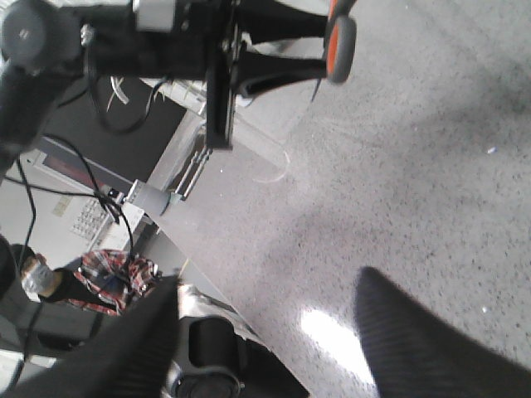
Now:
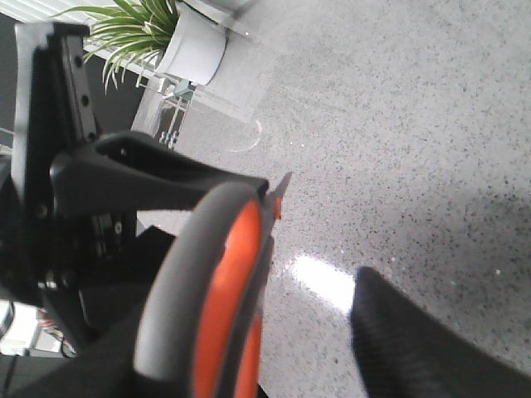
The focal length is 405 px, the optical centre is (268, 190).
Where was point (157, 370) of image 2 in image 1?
on the gripper
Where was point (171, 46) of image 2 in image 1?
hidden
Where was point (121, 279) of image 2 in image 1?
moved
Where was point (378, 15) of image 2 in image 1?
[420, 31]
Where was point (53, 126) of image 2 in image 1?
moved
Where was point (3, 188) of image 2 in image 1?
moved
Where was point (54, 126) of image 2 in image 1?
moved
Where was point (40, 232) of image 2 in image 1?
moved
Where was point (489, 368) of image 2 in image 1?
on the gripper
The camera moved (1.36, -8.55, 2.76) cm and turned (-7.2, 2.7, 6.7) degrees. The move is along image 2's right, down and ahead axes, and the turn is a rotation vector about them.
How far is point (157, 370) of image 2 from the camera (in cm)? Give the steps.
In image 1: it moves with the camera, so can't triangulate
Depth by eye ≈ 6.5 cm
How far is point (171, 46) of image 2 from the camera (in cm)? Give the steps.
In image 1: hidden, so can't triangulate
Depth by eye ≈ 89.3 cm
